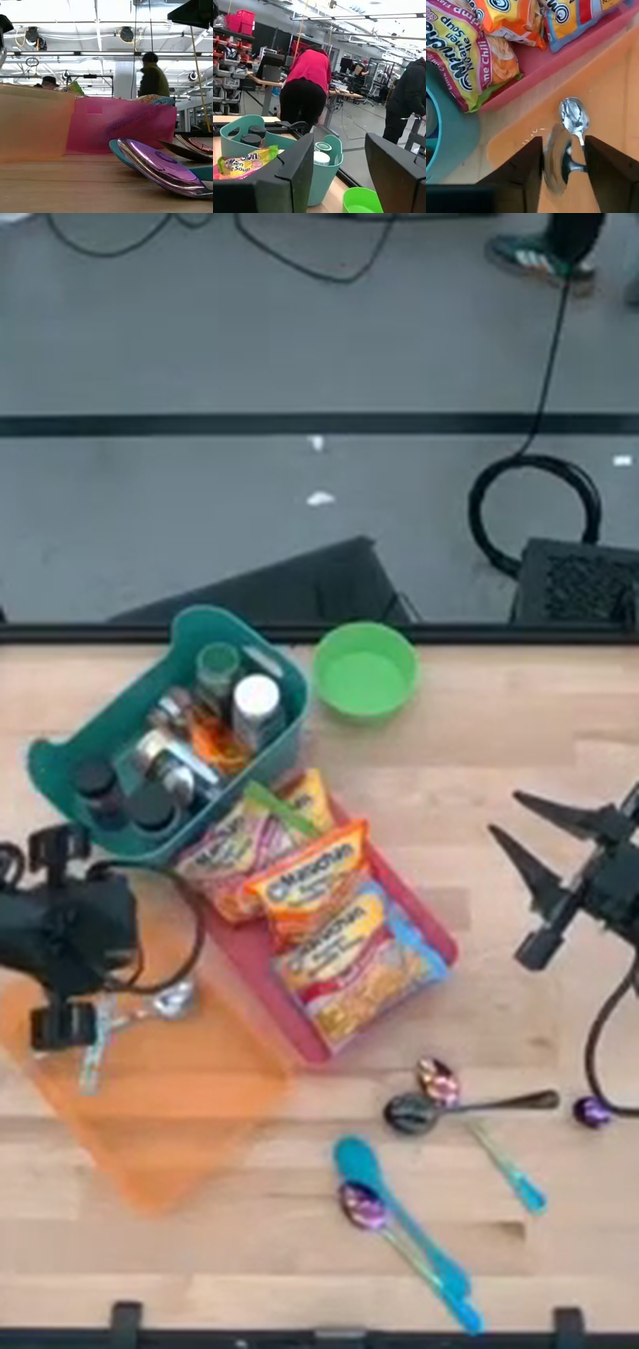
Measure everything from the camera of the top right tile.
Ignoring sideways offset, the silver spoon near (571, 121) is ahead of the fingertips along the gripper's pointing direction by 12.4cm.
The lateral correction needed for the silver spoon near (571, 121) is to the right.
